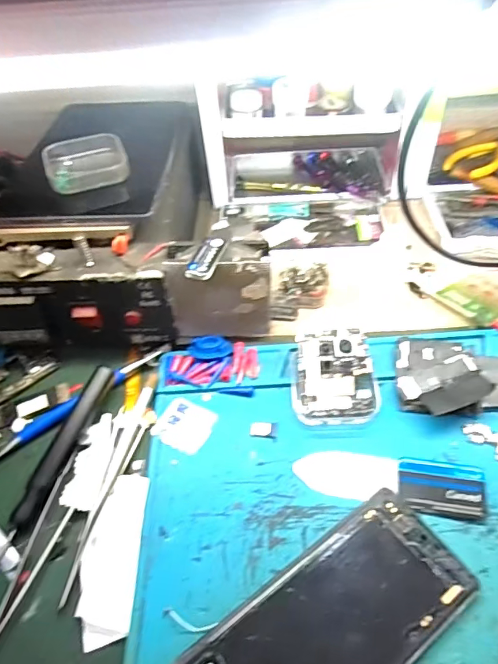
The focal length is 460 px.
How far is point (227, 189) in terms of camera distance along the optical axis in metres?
0.510

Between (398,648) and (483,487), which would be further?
(483,487)

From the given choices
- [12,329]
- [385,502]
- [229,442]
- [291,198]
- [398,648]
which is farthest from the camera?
[291,198]

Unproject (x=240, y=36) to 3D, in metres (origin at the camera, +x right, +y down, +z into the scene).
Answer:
(-0.008, -0.271, 0.419)

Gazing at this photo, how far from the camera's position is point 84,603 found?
0.887 ft

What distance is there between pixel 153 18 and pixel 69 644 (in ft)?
1.495

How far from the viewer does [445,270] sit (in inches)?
17.38

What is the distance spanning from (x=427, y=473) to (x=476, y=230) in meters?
0.287

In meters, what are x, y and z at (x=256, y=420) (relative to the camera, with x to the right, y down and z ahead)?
(0.006, 0.067, 0.344)

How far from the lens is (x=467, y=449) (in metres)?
0.318

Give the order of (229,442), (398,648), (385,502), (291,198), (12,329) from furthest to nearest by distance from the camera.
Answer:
1. (291,198)
2. (12,329)
3. (229,442)
4. (385,502)
5. (398,648)

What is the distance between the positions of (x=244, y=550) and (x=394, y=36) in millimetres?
454

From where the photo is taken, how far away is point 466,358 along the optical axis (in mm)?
354

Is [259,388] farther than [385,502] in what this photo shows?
Yes

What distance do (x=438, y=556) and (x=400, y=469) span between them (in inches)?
2.31

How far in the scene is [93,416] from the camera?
0.346 meters

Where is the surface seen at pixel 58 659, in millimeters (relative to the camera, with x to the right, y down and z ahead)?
(-107, 184, 256)

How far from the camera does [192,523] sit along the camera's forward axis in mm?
297

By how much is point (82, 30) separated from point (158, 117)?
0.092 m

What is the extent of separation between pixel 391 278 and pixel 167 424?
251 mm

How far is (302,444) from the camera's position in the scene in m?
0.328

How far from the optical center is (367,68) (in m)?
0.442

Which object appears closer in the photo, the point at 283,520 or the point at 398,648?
the point at 398,648
